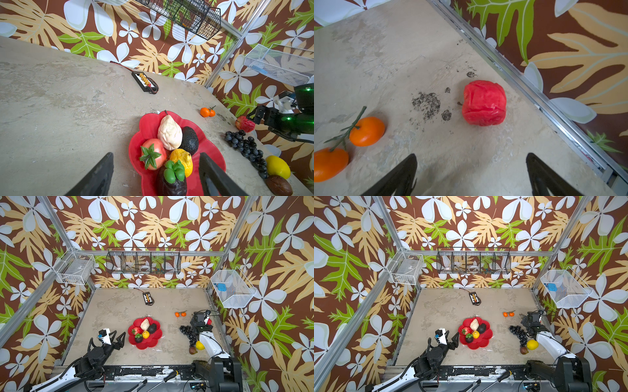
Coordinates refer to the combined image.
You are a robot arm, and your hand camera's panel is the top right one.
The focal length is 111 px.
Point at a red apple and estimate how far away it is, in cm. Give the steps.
Location: (483, 103)
Opposite edges: (482, 126), (486, 81)
Span in the image = sqrt((486 - 482)**2 + (126 - 81)**2) = 45 px
Physical span ~ 6.4 cm
Distance = focal length * physical span / span in the image = 111 * 6.4 / 45 = 15.8 cm
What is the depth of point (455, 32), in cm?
28.5
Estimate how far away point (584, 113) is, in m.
0.22
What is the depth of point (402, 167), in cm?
7.7
